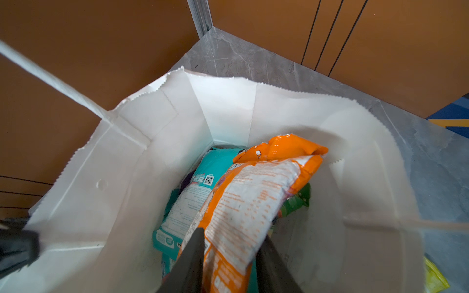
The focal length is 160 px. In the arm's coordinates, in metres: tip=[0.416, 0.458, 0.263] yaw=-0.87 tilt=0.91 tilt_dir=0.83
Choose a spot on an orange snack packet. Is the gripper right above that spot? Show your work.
Orange snack packet: at (253, 202)
Where the gripper would land: (227, 236)
Error right in the picture ≈ 0.016 m
Error up in the picture ≈ 0.016 m
Picture right, in the arm's axes = (cos(yaw), sin(yaw)) = (cos(-0.87), sin(-0.87)) = (0.645, -0.764)
Picture up, in the arm's axes = (-sin(yaw), cos(yaw)) = (0.764, 0.645)
Move = error right × picture right + error up × picture up = 0.016 × (0.645, -0.764) + 0.016 × (0.764, 0.645) = (0.023, -0.002) m
Goal = tip + move = (0.416, 0.458) + (0.023, -0.002) = (0.439, 0.456) m
Length of the move = √(0.023² + (-0.002)²) = 0.023 m
Lined up (within 0.02 m)? 0.023 ≥ 0.02, so no
